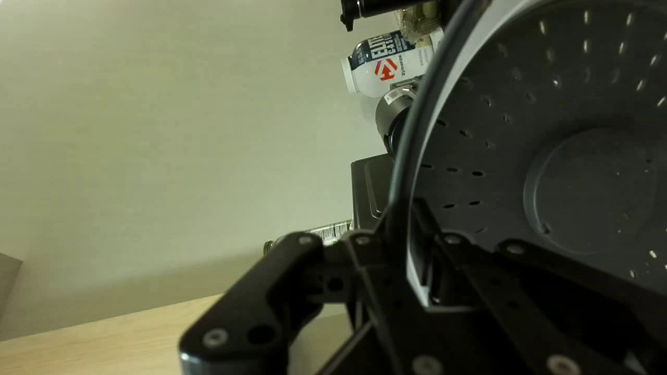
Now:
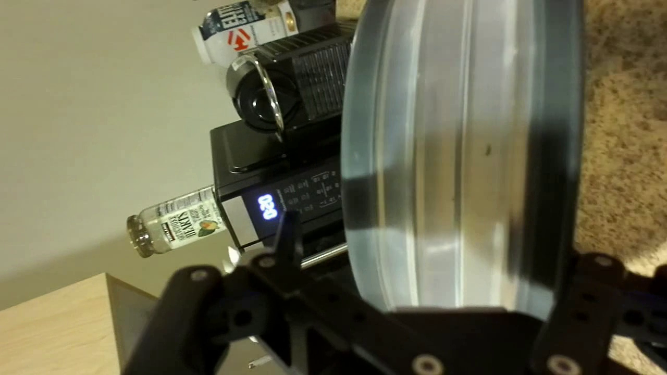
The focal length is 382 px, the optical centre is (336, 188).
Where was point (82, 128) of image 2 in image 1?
[237, 149]
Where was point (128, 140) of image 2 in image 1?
[273, 163]
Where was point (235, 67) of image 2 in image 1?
[389, 101]
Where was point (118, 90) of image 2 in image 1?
[270, 116]
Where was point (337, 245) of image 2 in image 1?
hidden
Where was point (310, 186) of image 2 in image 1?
hidden
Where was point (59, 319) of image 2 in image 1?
hidden
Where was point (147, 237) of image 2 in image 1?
hidden
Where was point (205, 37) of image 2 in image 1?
[353, 67]
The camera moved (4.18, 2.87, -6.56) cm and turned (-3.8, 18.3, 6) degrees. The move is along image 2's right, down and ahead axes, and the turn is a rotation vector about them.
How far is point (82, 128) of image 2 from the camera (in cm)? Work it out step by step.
In image 1: (237, 149)
Lens distortion: small
With the camera's turn undone = (237, 149) rotated by (3.8, -18.3, -6) degrees = (82, 134)
Disparity in y = 134 - 128 = 6 px, too small to triangulate
Depth ≈ 116.6 cm
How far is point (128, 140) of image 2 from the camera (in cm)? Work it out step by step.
In image 1: (273, 163)
Lens distortion: small
With the camera's turn undone = (273, 163) rotated by (3.8, -18.3, -6) degrees = (131, 147)
Disparity in y = 147 - 140 = 7 px, too small to triangulate
Depth ≈ 118.3 cm
